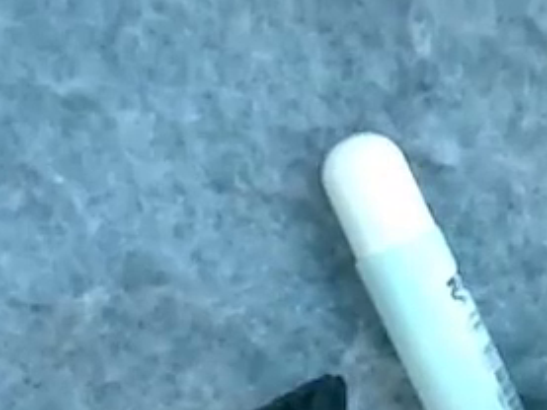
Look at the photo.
Q: Estimate how far the white pen located at (417, 280) lies from point (192, 304) in the physical scene.
A. 2.7 in
B. 1.3 in
A: B
Q: Work out how far the white pen located at (417, 280) is from the camera's viewpoint.
A. 2.2 in
B. 1.2 in
C. 4.3 in
A: C
Q: Find the depth of point (443, 405).
A. 4.4 in
B. 9.6 in
A: A
Q: What's the straight distance from point (194, 298) over to point (139, 269)?
A: 0.3 in
Q: What's the distance to point (486, 194) from the camera position?
A. 2.4 in
B. 4.7 in
A: B
Q: What's the range from the camera to point (192, 304)?
A. 2.3 in
B. 1.1 in
C. 4.9 in
A: C
Q: the depth at point (139, 269)?
A. 9.5 in
B. 4.9 in
A: B
Q: How far would I have to move to get from point (486, 194) to point (443, 405) in a straight line?
A. 1.1 in
B. 0.6 in
A: A
